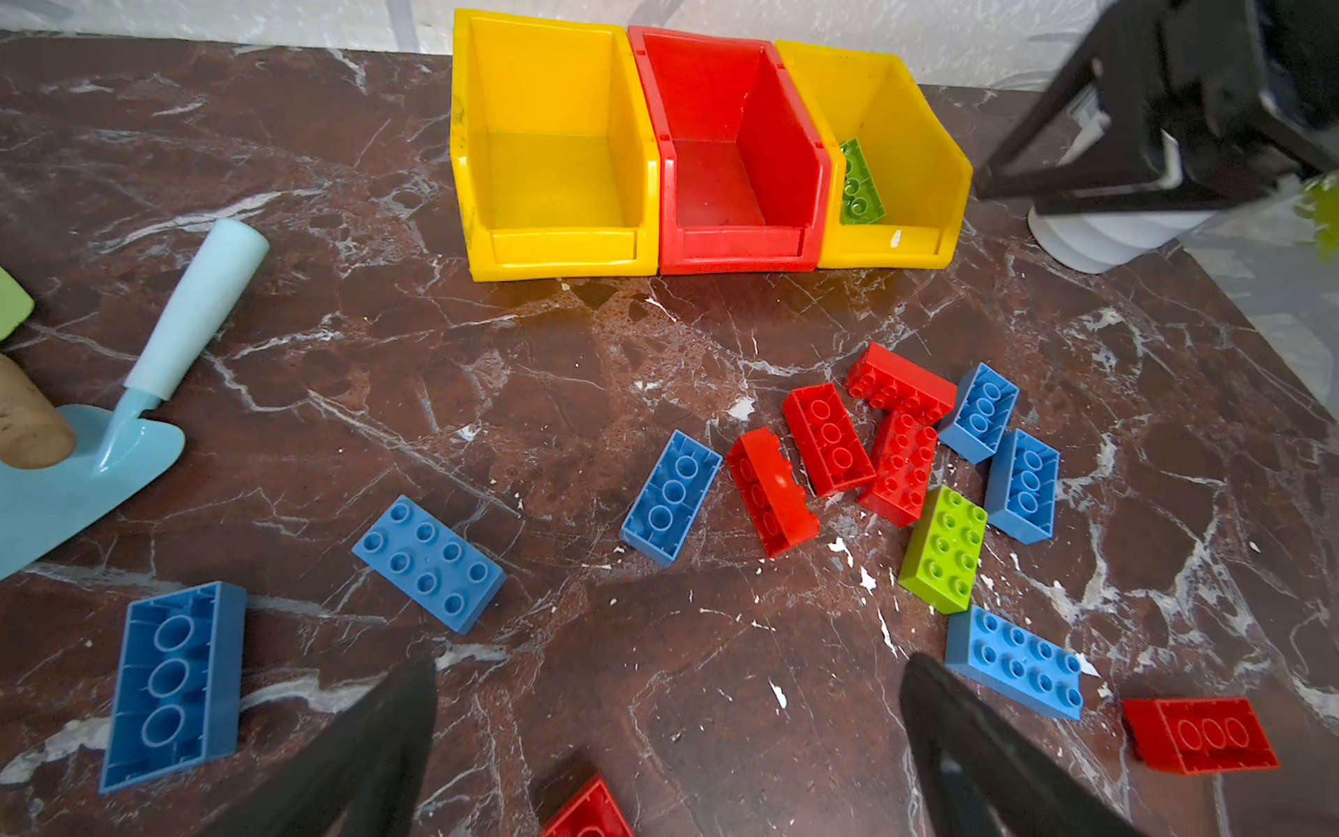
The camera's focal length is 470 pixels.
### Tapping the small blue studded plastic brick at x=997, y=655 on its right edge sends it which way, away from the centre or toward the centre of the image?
toward the centre

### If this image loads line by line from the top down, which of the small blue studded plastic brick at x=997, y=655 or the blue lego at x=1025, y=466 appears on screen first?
the blue lego

